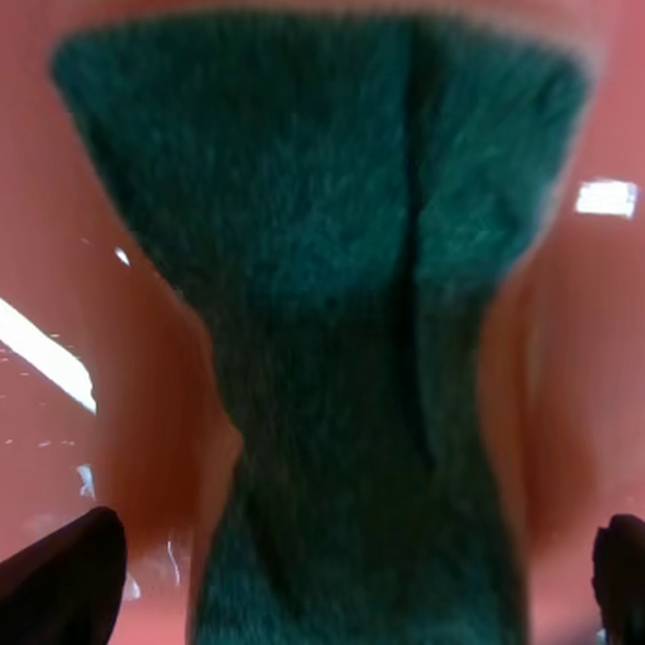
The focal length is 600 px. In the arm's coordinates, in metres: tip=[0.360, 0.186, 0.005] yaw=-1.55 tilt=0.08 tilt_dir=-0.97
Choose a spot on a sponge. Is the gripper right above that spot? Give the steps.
Sponge: pixel (329, 148)
Where the gripper would land: (354, 523)
Gap right in the image ≈ -0.003 m
Gap up in the image ≈ 0.061 m
Image right, in the arm's axes = (cos(yaw), sin(yaw)) = (cos(-1.55), sin(-1.55)) = (0.021, -1.000)
Image up, in the arm's axes = (-sin(yaw), cos(yaw)) = (1.000, 0.021)
Move = gap right × image right + gap up × image up = -0.003 × (0.021, -1.000) + 0.061 × (1.000, 0.021) = (0.061, 0.004) m
Goal = tip + move = (0.360, 0.186) + (0.061, 0.004) = (0.421, 0.190) m
Distance to move = √(0.061² + 0.004²) = 0.061 m
Lined up (within 0.02 m)? 0.061 ≥ 0.02, so no
